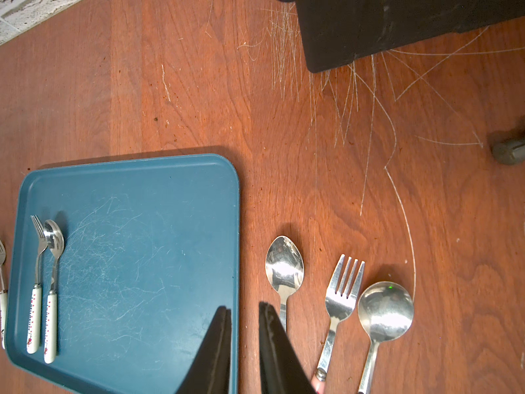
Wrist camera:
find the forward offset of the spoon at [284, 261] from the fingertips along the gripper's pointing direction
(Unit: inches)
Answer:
3.5
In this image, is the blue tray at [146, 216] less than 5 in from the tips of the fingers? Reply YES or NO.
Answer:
NO
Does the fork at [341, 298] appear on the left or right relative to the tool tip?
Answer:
right
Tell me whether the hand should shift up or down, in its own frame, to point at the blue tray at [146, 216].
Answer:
down
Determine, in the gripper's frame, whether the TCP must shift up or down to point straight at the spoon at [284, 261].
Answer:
down
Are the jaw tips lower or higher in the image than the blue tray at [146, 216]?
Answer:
lower
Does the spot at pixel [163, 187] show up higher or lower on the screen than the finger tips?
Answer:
higher
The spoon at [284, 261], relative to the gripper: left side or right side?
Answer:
right
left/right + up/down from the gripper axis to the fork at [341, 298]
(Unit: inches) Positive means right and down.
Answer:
[3.0, 2.7]
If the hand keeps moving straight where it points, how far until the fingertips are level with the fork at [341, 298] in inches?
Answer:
2.7
